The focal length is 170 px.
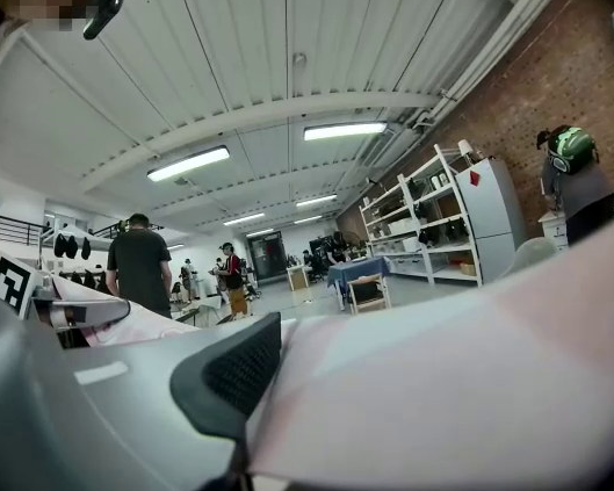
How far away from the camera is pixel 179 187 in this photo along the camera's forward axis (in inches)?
108.36

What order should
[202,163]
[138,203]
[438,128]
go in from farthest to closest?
[138,203] > [438,128] > [202,163]

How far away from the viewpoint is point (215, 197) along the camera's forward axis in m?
3.43

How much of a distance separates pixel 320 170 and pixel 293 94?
6.818 ft

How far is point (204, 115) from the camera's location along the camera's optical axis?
1487 millimetres

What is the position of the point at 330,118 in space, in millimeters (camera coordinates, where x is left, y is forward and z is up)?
(-369, 2185, 1828)

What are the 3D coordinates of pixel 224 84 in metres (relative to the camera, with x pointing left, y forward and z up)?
(0.789, 1.202, 1.581)

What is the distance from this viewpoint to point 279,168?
128.15 inches

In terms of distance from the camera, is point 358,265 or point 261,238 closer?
point 358,265

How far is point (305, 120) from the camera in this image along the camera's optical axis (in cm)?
209.4

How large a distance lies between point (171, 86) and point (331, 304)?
12.833 feet

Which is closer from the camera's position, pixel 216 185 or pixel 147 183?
pixel 147 183

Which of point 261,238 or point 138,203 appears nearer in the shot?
point 138,203

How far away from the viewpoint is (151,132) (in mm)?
1367

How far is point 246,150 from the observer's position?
240.4 centimetres

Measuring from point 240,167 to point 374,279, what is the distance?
2.77 m

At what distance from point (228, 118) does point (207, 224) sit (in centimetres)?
346.4

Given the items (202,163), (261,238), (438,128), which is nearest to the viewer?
(202,163)

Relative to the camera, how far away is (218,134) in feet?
6.12

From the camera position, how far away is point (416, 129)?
237.1 centimetres

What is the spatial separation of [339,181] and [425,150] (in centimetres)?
225.0

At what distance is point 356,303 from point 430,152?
2.86 meters

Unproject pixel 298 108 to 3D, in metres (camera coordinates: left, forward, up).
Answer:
(0.068, 1.658, 1.552)
